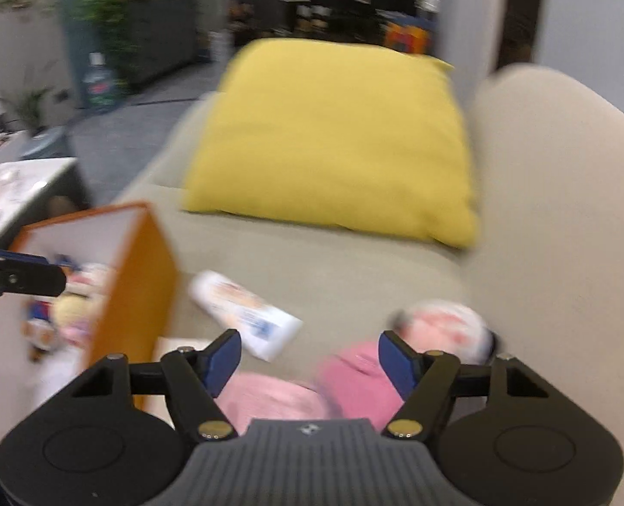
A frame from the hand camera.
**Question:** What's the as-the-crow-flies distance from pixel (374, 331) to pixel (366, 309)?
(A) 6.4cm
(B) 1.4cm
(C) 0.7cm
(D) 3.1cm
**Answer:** D

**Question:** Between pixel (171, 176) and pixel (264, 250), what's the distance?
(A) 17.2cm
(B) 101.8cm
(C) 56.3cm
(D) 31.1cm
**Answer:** D

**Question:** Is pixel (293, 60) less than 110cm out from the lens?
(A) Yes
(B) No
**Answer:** A

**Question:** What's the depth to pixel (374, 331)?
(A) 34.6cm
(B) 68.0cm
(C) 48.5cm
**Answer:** A

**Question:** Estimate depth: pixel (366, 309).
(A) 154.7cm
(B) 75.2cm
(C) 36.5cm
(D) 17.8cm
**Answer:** C

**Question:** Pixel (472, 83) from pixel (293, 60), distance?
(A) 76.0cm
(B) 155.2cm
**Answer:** B

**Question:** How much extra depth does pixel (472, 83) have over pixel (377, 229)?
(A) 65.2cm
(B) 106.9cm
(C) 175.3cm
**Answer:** B

